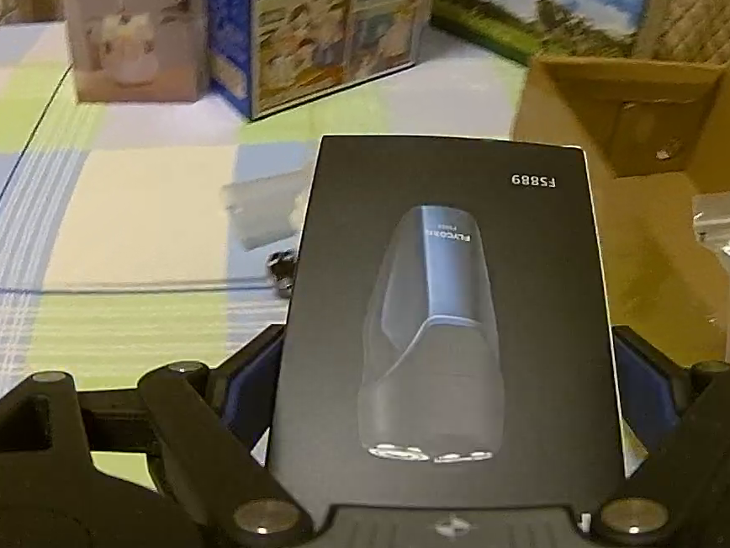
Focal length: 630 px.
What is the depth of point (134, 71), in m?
0.553
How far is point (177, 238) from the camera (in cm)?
45.2
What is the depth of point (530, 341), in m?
0.134
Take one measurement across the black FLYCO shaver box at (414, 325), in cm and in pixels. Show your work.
True size ≈ 7.2 cm
Edges: (286, 331), (607, 318)
Apparent size = √((607 − 286)² + (331 − 318)²) = 321 px
